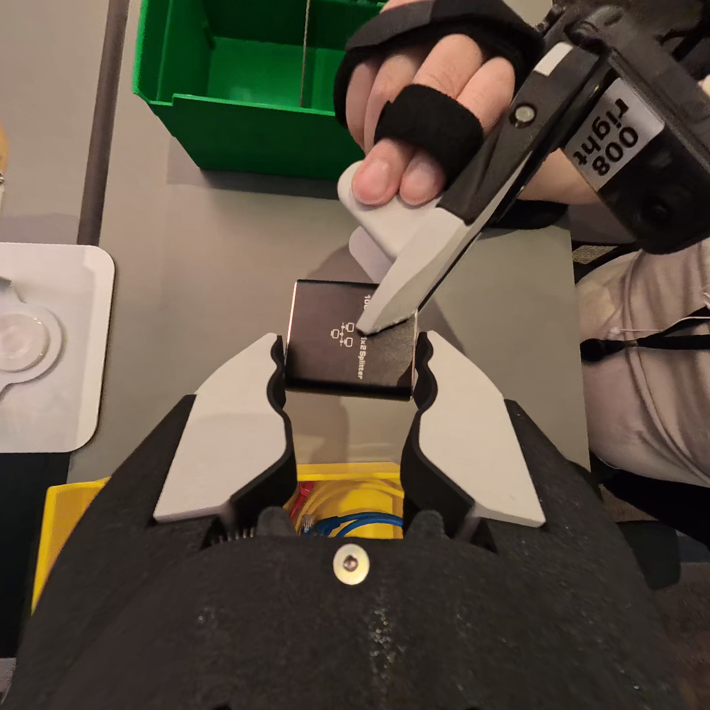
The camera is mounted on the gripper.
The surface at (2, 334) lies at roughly 312 mm from the camera.
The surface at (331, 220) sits 368 mm from the camera.
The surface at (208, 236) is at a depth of 354 mm.
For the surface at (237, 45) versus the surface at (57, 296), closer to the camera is the surface at (57, 296).
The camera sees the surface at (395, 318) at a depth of 125 mm.
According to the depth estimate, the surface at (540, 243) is 384 mm from the camera.
